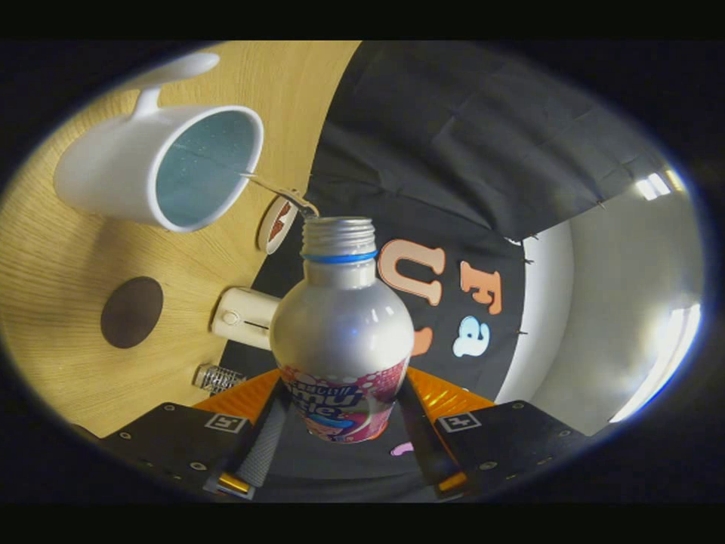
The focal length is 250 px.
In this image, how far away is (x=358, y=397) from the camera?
0.095 m

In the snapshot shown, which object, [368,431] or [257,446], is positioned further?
[368,431]

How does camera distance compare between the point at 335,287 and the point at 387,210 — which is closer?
the point at 335,287

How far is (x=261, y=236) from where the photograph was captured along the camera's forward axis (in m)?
0.517

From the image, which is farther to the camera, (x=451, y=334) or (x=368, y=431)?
(x=451, y=334)

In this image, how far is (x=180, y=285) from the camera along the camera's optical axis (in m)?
0.254

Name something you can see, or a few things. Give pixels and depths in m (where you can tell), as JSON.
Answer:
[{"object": "silver bottle", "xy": [341, 325], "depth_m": 0.089}, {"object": "wooden table", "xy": [67, 378]}, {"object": "dark round coaster", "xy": [131, 312], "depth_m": 0.158}, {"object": "white mug", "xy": [150, 170]}, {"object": "small round disc", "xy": [277, 224]}]

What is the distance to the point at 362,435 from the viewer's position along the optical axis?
11.7cm

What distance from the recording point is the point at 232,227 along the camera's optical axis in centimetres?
35.9

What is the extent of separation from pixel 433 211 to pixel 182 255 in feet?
3.157

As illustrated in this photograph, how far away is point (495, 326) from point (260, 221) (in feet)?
3.371

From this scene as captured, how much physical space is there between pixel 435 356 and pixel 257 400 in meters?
0.889

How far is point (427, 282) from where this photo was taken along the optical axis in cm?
91.5

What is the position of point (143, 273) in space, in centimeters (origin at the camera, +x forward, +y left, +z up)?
(16.8, 20.8, 0.1)

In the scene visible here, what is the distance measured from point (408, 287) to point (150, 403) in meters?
0.848

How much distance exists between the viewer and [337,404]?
0.096 metres

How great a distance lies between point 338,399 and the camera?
95 millimetres

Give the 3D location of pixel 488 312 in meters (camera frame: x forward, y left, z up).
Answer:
(0.973, -0.555, -0.194)
